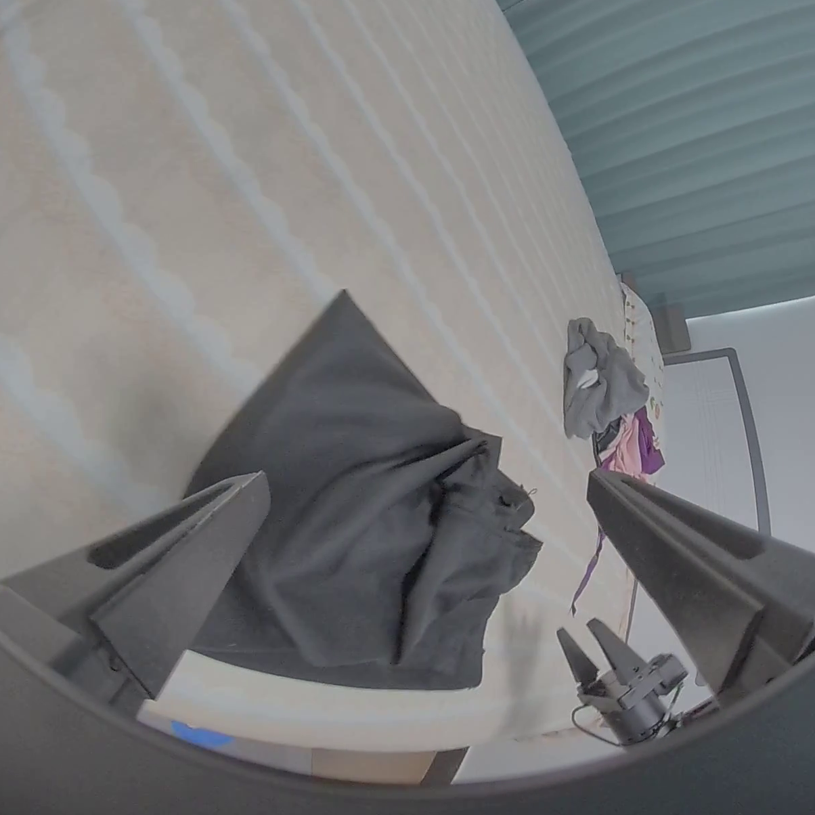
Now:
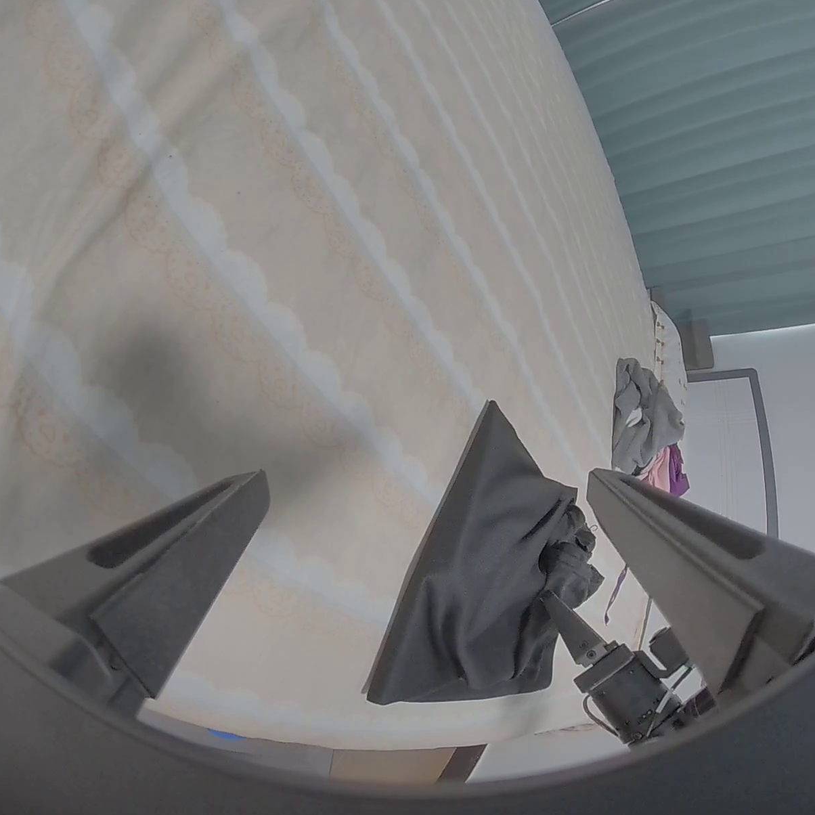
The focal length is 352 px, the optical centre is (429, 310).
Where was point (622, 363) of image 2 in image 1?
[573, 324]
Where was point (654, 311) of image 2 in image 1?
[624, 291]
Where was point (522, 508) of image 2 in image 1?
[395, 431]
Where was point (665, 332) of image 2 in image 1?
[635, 311]
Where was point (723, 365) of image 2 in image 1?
[701, 347]
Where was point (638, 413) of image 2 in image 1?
[594, 375]
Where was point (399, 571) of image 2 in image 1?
[180, 458]
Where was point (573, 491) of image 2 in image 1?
[491, 436]
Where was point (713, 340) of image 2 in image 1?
[689, 323]
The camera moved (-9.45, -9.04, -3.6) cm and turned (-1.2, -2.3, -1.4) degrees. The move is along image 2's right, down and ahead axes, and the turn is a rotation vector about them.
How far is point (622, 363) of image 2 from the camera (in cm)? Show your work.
In image 1: (573, 324)
Lens distortion: too large to triangulate
Estimated depth ≈ 65.8 cm
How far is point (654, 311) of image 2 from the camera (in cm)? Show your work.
In image 1: (624, 291)
Lens distortion: too large to triangulate
Estimated depth ≈ 137.6 cm
